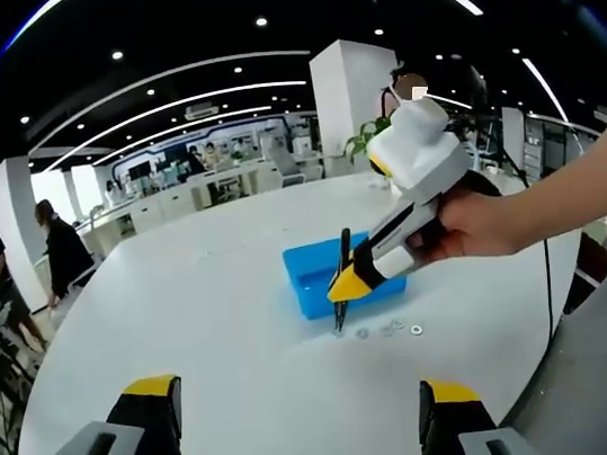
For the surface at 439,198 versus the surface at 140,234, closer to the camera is the surface at 439,198.
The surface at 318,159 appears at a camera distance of 323.4 centimeters.
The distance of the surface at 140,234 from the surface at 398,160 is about 110.1 centimeters.
